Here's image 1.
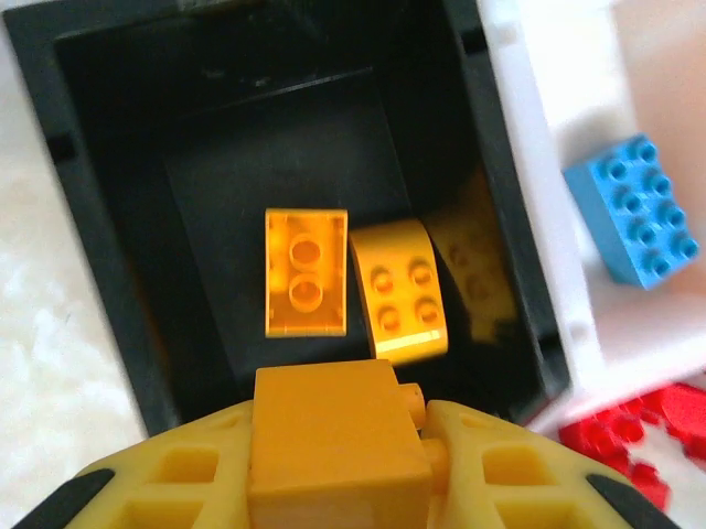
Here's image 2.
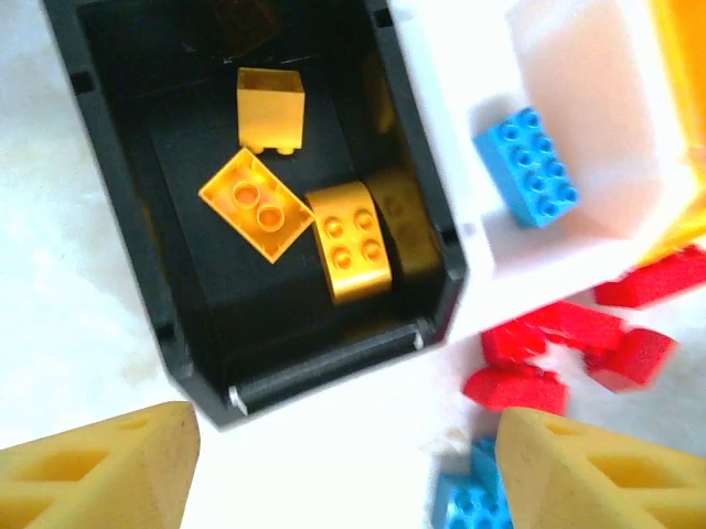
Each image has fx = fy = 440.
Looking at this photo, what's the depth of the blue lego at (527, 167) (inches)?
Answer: Approximately 9.5 inches
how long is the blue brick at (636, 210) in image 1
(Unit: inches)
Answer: Approximately 2.5 inches
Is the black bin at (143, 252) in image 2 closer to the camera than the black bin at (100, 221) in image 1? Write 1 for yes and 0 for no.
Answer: 0
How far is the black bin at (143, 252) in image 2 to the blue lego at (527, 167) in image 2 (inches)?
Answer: Approximately 7.9 inches
